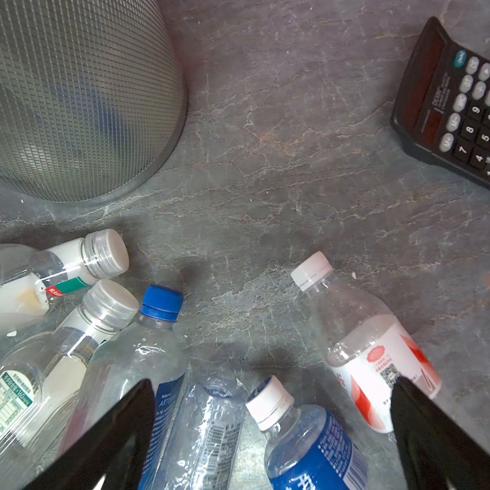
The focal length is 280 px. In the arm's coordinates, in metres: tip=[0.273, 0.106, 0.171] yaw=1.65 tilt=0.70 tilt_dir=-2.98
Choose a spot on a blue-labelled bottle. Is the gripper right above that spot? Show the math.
Blue-labelled bottle: at (313, 456)
Where the gripper would land: (277, 339)
Gap right in the picture ~ 0.024 m
Gap up in the picture ~ -0.062 m
Picture right, in the arm's axes = (cos(yaw), sin(yaw)) = (cos(1.65), sin(1.65)) = (-0.079, 0.997)
Picture up, in the arm's axes = (-sin(yaw), cos(yaw)) = (-0.997, -0.079)
Move = gap right * picture right + gap up * picture up = 0.024 * (-0.079, 0.997) + (-0.062) * (-0.997, -0.079) = (0.060, 0.029) m
New position = tip + move = (0.273, 0.106) + (0.060, 0.029) = (0.333, 0.135) m
Length of the move = sqrt(0.060**2 + 0.029**2) = 0.067 m
Lined up (within 0.02 m)? 0.067 >= 0.02, so no
